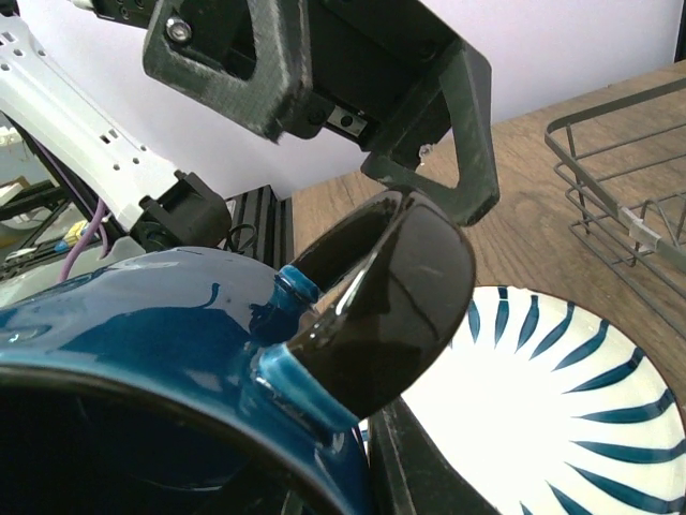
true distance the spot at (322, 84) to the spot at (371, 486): 5.8 inches
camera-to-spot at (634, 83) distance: 24.2 inches
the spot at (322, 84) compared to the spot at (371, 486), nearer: the spot at (371, 486)
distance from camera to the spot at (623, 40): 26.2 inches
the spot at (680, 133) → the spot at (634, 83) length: 7.1 inches
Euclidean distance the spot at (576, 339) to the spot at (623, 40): 25.2 inches
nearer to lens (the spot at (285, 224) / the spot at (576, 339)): the spot at (576, 339)
